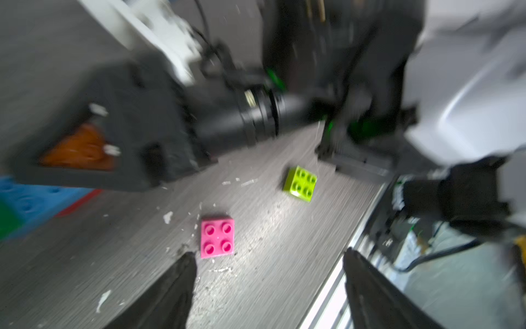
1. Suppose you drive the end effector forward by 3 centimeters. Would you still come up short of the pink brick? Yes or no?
yes
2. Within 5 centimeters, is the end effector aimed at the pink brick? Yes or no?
no
